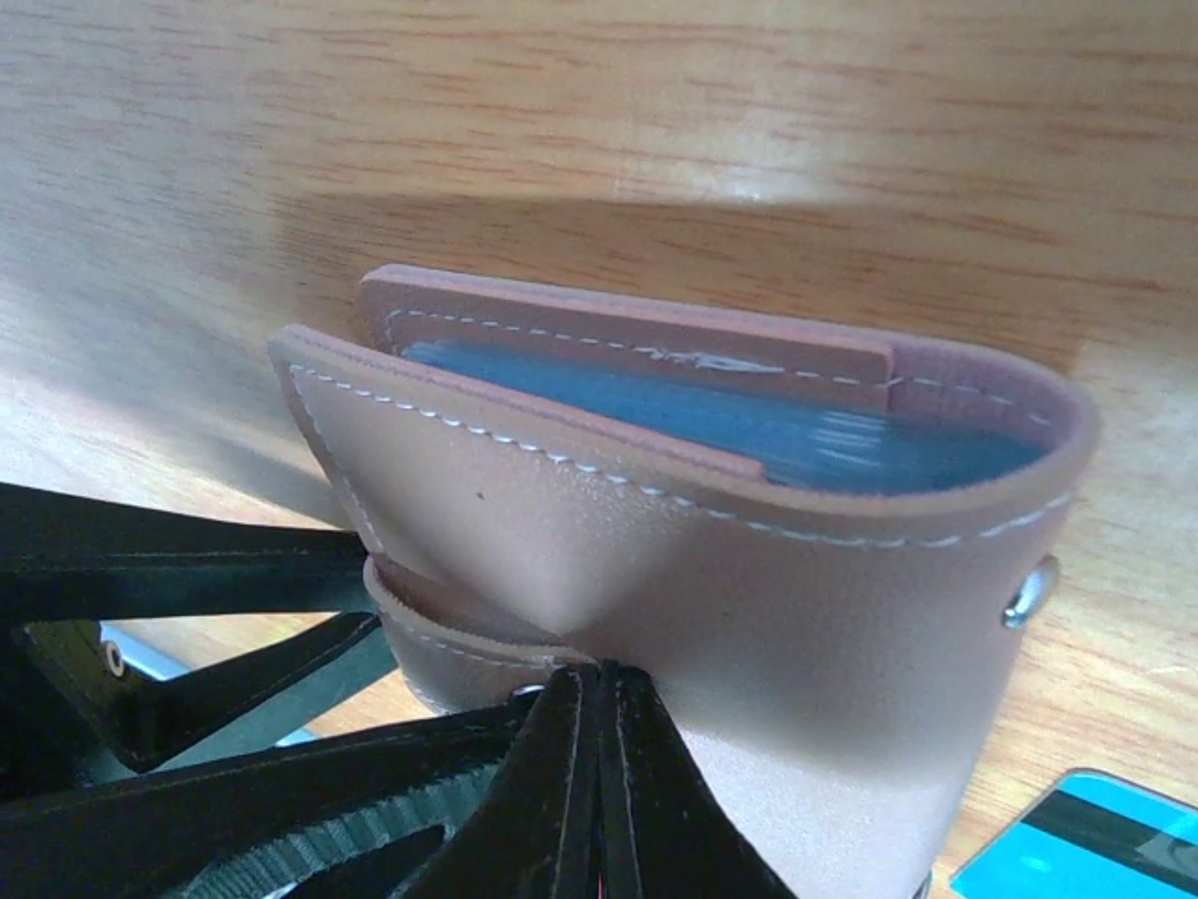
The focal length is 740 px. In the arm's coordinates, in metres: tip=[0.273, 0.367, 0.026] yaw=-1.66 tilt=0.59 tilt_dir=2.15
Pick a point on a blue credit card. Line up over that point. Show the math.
Blue credit card: at (1099, 838)
Spot straight below the gripper: (654, 604)
Gap right in the picture ≈ 0.063 m
Gap up in the picture ≈ -0.011 m
Picture right, in the arm's axes = (cos(yaw), sin(yaw)) = (cos(-1.66), sin(-1.66)) = (-0.089, -0.996)
Picture up, in the arm's axes = (-sin(yaw), cos(yaw)) = (0.996, -0.089)
Move = gap right · picture right + gap up · picture up = 0.063 · (-0.089, -0.996) + (-0.011) · (0.996, -0.089) = (-0.017, -0.062) m
Target = tip + move = (0.273, 0.367) + (-0.017, -0.062) = (0.256, 0.305) m
Distance to move = √((-0.017)² + (-0.062)²) = 0.064 m
Lined up before the move (within 0.02 m)? 0.064 ≥ 0.02, so no
